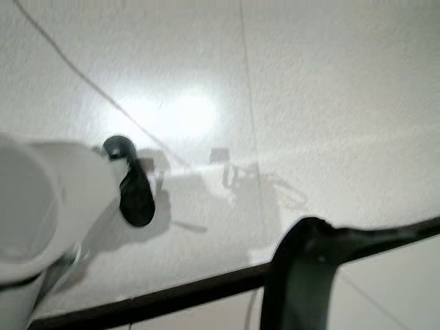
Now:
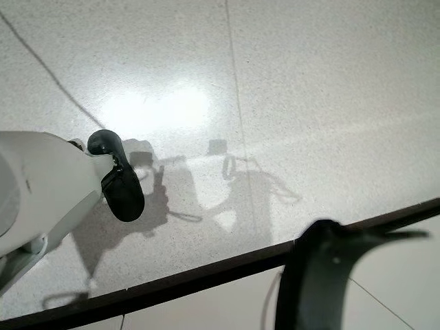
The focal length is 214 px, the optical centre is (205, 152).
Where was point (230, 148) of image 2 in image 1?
[241, 155]
